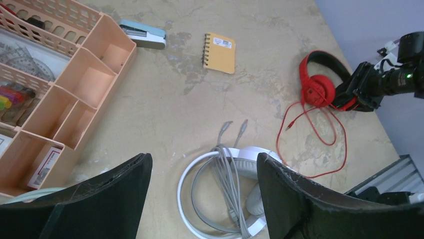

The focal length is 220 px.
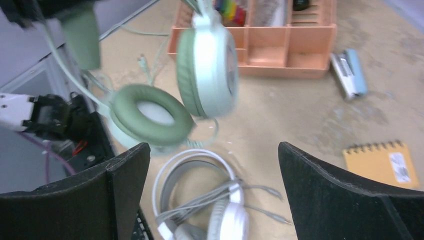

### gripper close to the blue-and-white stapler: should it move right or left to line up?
Right.

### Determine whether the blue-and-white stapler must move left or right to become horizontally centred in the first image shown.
Right.

